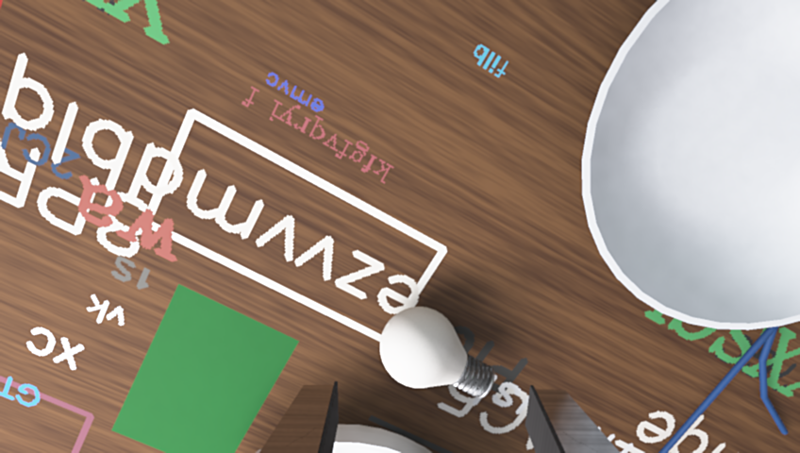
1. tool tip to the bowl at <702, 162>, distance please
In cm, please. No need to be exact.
18 cm
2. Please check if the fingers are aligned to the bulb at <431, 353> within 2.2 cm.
no
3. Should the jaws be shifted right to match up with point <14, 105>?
no
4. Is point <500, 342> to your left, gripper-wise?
no
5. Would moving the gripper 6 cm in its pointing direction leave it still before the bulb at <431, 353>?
yes
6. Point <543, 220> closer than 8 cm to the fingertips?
no
